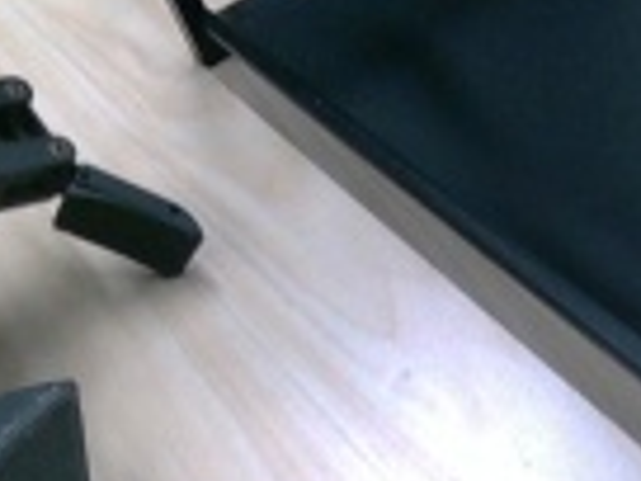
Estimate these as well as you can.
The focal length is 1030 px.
Input: How much distance separates the camera from the surface at 304,110? Tell me briefly.
Output: The camera is 32.6 cm from the surface at 304,110.
Input: How much distance separates the camera from the surface at 402,35? Tell me briefly.
Output: The camera is 34.3 cm from the surface at 402,35.
Input: How much distance separates the camera from the surface at 624,341? Tell me briefly.
Output: The camera is 23.1 cm from the surface at 624,341.
Input: How much distance separates the camera from the surface at 176,455? Tell me briefly.
Output: The camera is 26.7 cm from the surface at 176,455.
Input: How much distance separates the camera from the surface at 308,398? Tell me briefly.
Output: The camera is 26.7 cm from the surface at 308,398.
